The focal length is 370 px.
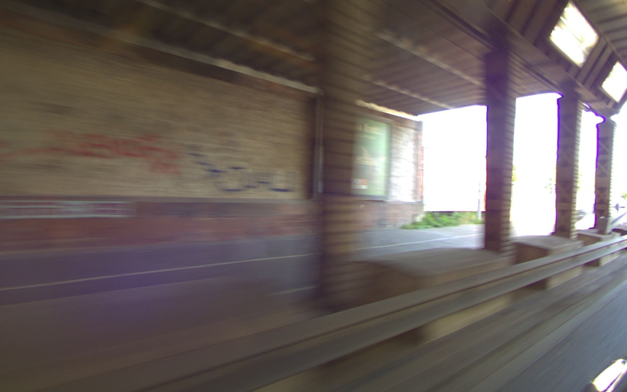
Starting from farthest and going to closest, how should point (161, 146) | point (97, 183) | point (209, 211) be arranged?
point (209, 211), point (161, 146), point (97, 183)

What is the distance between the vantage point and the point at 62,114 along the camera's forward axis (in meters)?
6.94

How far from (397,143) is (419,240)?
4.83 m

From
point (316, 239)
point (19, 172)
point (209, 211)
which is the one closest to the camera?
point (19, 172)

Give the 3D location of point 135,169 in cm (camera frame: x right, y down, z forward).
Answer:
(-386, -54, 787)

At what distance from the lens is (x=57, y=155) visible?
6.92 m

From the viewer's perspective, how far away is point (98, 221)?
7.25m

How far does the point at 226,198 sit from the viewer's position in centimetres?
916

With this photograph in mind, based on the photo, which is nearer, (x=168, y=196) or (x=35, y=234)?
(x=35, y=234)

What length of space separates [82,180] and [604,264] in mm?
10905

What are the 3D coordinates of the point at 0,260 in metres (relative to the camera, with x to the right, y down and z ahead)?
(-5.10, 1.01, 5.85)

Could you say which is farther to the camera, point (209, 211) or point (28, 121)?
point (209, 211)

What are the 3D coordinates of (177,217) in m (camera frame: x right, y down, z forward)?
(-3.12, 0.48, 8.32)

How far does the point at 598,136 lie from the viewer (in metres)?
10.1

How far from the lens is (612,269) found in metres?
7.31

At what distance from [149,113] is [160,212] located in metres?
2.13

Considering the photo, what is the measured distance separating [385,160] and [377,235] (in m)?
3.16

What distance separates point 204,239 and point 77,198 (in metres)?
2.78

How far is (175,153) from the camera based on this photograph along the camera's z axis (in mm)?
8409

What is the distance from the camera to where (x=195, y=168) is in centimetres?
875

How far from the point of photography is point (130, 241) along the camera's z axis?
7.67 metres

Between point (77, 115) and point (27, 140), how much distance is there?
96 centimetres

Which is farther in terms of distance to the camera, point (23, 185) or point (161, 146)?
point (161, 146)
